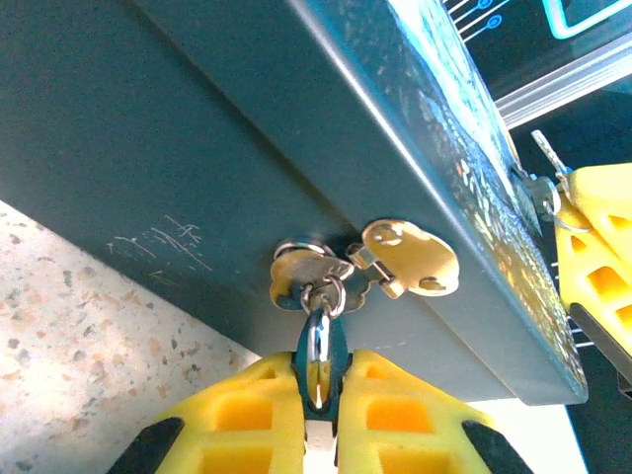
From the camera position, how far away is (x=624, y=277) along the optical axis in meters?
0.113

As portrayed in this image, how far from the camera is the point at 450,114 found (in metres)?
0.080

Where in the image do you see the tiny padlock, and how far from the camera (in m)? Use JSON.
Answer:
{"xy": [317, 349], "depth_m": 0.073}

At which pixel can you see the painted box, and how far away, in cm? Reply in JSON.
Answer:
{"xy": [178, 128], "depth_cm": 5.8}

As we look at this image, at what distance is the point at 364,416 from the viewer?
0.213ft

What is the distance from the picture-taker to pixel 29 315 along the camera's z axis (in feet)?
0.243

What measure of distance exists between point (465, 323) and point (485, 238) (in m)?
0.022

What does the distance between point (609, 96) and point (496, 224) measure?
0.635m

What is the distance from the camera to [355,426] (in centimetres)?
6.1

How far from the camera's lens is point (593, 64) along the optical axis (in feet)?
1.787

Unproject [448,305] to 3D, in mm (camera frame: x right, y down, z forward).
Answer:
(27, 14, 77)

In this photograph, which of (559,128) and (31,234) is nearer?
(31,234)

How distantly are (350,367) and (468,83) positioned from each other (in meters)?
0.094

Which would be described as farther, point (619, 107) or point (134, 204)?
point (619, 107)

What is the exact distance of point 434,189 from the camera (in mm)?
56

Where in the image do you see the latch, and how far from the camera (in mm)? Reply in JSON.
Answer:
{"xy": [407, 259], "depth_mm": 66}

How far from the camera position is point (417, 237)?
0.062 m

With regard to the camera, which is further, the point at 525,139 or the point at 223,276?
the point at 525,139

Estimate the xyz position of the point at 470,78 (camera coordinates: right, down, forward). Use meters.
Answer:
(0.052, -0.053, 0.128)

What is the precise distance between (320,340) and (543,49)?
2.045 feet
